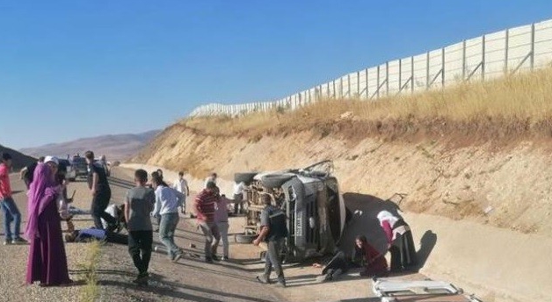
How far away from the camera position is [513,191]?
12862 millimetres

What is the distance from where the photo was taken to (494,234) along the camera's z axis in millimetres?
12041

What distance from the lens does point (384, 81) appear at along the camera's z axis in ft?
103

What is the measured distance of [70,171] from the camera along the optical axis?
4487 centimetres

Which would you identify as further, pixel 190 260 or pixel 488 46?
pixel 488 46

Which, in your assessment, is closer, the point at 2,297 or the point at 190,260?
the point at 2,297

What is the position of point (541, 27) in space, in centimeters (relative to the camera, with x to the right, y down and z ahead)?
(877, -409, 2058)

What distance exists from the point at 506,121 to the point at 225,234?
748 centimetres

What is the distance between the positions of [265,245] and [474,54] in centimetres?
1176

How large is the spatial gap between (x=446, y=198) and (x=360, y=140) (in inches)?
328

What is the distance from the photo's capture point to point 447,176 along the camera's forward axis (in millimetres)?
15595

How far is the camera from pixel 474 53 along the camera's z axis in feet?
79.0

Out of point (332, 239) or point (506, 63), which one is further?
point (506, 63)

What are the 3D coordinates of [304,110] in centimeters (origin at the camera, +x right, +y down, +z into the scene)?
(152, -217, 3333)

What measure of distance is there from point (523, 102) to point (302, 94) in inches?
1266

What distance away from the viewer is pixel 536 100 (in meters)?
15.0

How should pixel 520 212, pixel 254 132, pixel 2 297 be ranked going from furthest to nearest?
pixel 254 132 > pixel 520 212 > pixel 2 297

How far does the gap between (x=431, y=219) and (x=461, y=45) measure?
1263 cm

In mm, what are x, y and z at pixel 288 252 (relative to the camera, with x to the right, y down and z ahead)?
(307, 2436, 15110)

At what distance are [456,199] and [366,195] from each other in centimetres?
437

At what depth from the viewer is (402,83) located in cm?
2945

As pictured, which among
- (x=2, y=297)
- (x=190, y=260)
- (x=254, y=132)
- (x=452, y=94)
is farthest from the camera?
(x=254, y=132)

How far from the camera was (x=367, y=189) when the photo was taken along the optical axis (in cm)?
1882
